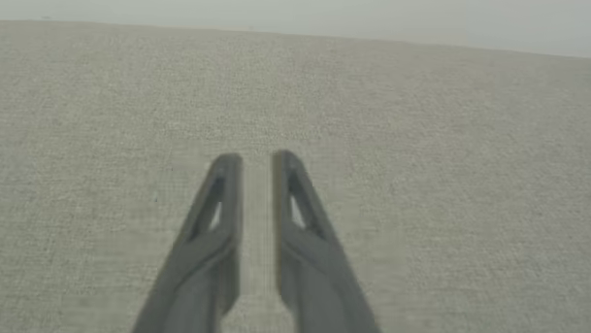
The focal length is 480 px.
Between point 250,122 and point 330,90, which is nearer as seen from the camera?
point 250,122

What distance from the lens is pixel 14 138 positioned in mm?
289

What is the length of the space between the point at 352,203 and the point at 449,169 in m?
0.077

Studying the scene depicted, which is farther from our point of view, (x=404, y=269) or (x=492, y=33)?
(x=492, y=33)

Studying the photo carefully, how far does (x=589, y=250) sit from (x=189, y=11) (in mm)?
538

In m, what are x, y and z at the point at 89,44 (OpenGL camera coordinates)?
(-0.186, 0.110, -0.416)

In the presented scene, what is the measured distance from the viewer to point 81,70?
368mm

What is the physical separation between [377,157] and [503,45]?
0.496 m

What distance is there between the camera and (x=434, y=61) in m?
0.457

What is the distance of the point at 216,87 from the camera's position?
362 mm

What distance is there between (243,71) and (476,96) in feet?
0.642

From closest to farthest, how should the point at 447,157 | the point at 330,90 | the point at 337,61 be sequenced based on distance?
the point at 447,157 → the point at 330,90 → the point at 337,61

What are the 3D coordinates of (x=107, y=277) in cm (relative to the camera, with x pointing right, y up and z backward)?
(-8.8, -5.1, -22.3)

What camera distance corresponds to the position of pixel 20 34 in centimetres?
42.3

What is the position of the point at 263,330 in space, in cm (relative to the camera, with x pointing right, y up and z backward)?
(-1.4, -7.2, -21.5)

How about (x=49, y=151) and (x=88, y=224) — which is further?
(x=49, y=151)

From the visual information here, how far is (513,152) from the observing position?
0.335 m

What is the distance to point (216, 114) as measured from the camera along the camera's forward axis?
0.331m

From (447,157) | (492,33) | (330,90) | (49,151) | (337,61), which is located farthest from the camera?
(492,33)

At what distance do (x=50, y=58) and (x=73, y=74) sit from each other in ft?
0.132

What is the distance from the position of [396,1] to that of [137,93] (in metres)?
0.431

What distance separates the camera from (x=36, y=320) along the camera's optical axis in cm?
20.3

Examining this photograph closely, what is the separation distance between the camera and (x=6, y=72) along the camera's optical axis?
35.4 cm
